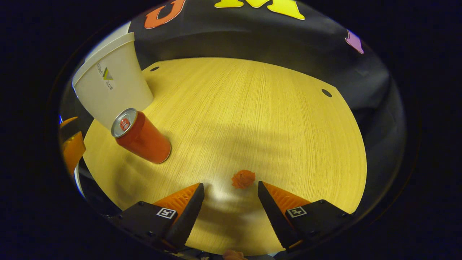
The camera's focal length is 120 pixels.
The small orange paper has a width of 3.7 cm.
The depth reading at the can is 10.2 cm.
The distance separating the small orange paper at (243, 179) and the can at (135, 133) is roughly 16.9 cm.
